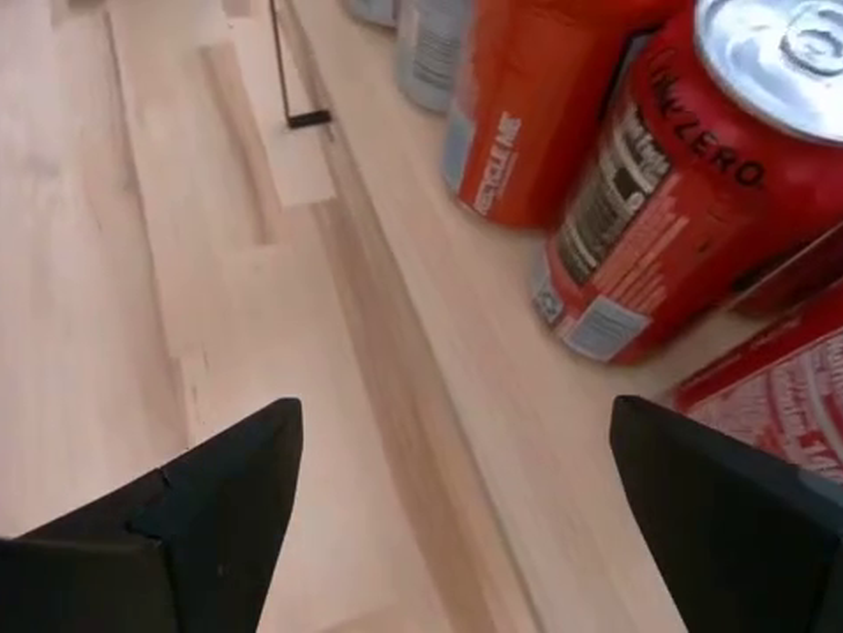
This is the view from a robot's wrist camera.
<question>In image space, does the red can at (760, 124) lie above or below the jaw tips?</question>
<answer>above</answer>
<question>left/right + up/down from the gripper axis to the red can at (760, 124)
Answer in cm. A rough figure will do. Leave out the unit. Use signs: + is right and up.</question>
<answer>[6, 5]</answer>
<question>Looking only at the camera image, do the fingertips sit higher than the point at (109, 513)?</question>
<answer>yes</answer>
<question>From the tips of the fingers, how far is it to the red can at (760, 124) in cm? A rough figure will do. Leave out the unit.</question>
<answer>9</answer>
